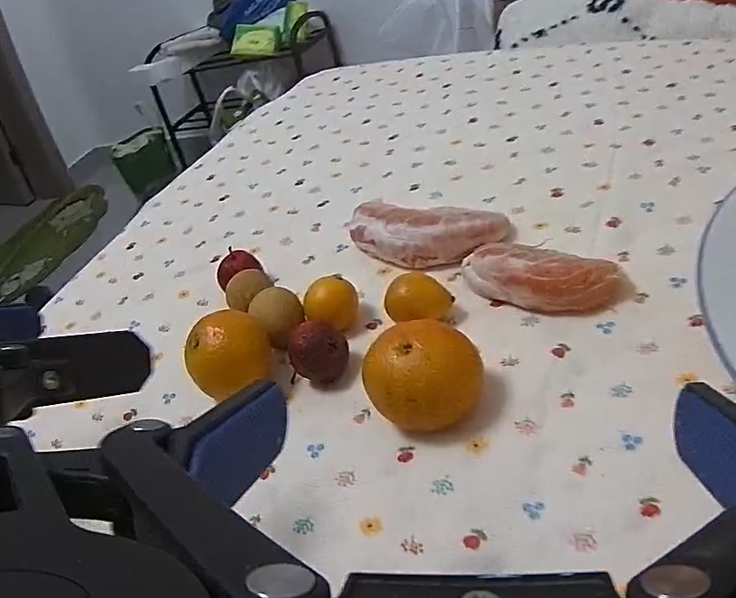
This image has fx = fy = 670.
- Camera distance of the spot at pixel 115,496 in inches?
= 3.4
- Determine whether the spot at pixel 483,503 or the spot at pixel 208,111 is closer to the camera.
= spot at pixel 483,503
- Between the spot at pixel 235,409 and the spot at pixel 95,31, which is at greater depth?
= spot at pixel 95,31
- How far into the scene is the spot at pixel 39,108, counting from the camera in inches?
= 97.6
- The spot at pixel 713,115 — depth in inches?
= 14.3
- So how far is the spot at pixel 95,31 from the spot at pixel 39,108 in inches?
= 16.3
